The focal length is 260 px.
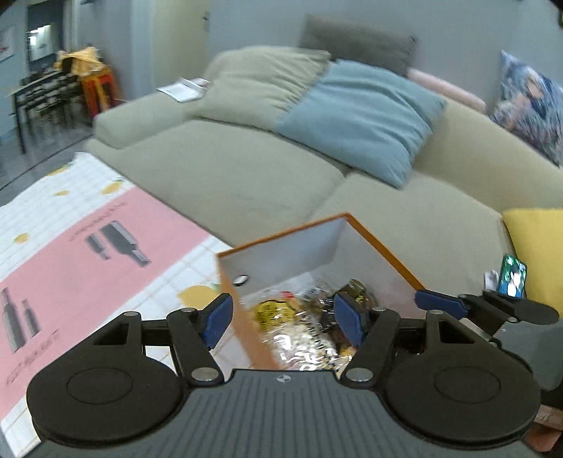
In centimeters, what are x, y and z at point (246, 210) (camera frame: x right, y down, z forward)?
(-7.5, -5.1, 53.5)

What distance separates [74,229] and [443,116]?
1.09 metres

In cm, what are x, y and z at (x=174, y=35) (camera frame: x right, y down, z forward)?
(-101.7, -186.1, 175.8)

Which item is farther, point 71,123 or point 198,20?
point 71,123

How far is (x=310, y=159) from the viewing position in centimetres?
70.3

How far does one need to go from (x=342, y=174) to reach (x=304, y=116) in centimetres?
21.9

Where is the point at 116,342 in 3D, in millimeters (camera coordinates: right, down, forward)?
(-60, 38, 75)

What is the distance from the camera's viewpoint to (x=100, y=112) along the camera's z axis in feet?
6.42

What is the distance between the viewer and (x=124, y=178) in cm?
59.8

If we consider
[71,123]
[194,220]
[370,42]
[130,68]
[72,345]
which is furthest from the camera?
[71,123]

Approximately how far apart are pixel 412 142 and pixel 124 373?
2.529 feet

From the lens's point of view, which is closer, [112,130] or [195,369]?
[195,369]

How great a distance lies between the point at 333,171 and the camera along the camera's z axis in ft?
2.23

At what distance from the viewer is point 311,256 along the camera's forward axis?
40.3 cm

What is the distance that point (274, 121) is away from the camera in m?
0.79

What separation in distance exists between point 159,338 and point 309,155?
27.43 inches

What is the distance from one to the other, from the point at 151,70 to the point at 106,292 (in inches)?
92.72

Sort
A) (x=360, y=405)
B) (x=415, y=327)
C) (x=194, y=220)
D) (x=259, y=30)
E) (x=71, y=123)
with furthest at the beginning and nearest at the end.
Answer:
(x=71, y=123)
(x=259, y=30)
(x=194, y=220)
(x=415, y=327)
(x=360, y=405)

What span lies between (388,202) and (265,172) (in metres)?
0.31

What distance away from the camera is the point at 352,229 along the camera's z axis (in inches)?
14.96

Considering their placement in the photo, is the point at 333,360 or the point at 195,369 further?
the point at 333,360

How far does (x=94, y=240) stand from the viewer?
43.1 cm

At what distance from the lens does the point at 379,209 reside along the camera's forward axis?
56.3 cm
